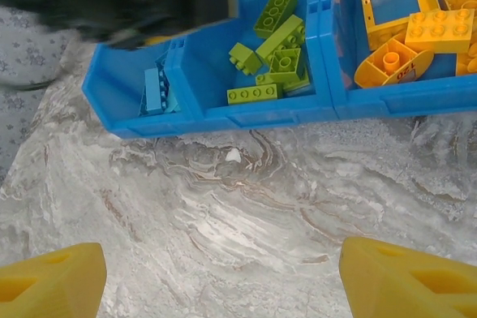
Operator: Please tell me the depth of the long bright blue plastic bin @ [438, 93] as seen from the camera. In mm, please.
Robot: 246 mm
Operator: Lateral offset direction of the long bright blue plastic bin @ [438, 93] relative to the TCP: left or right?
Robot: right
